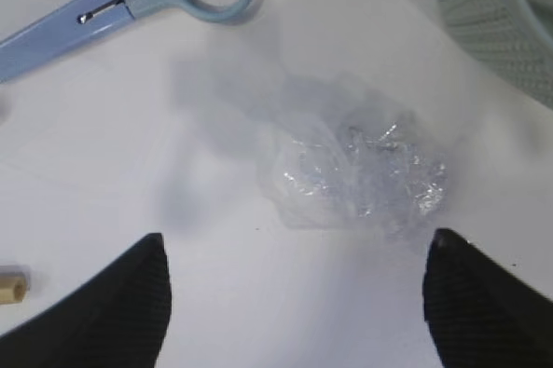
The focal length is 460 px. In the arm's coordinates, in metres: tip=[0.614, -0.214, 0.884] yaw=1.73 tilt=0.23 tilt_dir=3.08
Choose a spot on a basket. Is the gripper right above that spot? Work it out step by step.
Basket: pixel (522, 26)
Where the gripper would land: (281, 164)
Gap right in the image ≈ 0.058 m
Gap up in the image ≈ 0.056 m
Image right, in the arm's axes = (cos(yaw), sin(yaw)) = (cos(1.73), sin(1.73)) = (-0.159, 0.987)
Image up, in the arm's axes = (-sin(yaw), cos(yaw)) = (-0.987, -0.159)
Move = gap right * image right + gap up * image up = 0.058 * (-0.159, 0.987) + 0.056 * (-0.987, -0.159) = (-0.064, 0.048) m
New position = tip + move = (0.614, -0.214) + (-0.064, 0.048) = (0.550, -0.166) m
Length of the move = sqrt((-0.064)^2 + 0.048^2) = 0.080 m
Lined up (within 0.02 m)? 0.080 >= 0.02, so no
